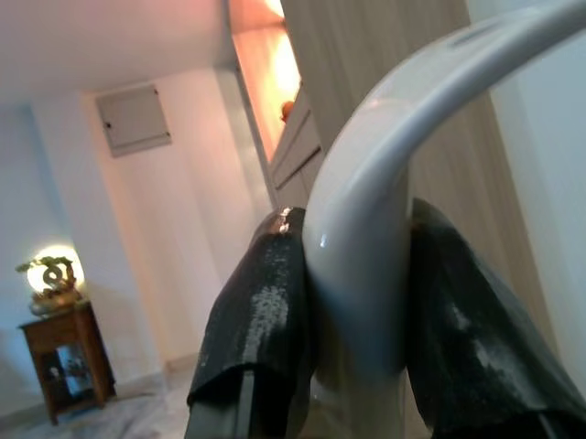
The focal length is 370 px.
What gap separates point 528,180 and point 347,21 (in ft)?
1.820

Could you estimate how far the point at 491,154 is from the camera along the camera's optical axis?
89.7 cm

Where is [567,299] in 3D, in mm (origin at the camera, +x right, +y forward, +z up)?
(621, 847, -202)

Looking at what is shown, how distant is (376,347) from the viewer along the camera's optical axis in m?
0.069

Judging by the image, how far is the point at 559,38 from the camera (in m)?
0.079

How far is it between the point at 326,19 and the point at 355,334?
92.2 cm

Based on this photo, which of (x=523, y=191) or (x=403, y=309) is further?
(x=523, y=191)

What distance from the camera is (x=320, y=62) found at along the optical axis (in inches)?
34.21

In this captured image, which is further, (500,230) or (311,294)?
(500,230)

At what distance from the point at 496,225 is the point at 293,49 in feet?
2.108

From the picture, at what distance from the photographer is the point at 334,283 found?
0.215 ft

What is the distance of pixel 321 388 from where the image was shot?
7.6 centimetres

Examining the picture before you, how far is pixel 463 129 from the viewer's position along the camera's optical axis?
34.88 inches

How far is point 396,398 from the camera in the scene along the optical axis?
3.04 inches

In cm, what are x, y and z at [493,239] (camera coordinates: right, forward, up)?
(48.1, 89.7, -6.6)

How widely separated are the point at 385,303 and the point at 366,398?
2.4cm

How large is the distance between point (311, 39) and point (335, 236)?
89.9 cm

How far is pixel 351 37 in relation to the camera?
86.7 cm

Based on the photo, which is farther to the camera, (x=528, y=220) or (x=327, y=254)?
(x=528, y=220)

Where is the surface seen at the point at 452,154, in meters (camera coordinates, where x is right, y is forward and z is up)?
(0.374, 0.883, 0.137)
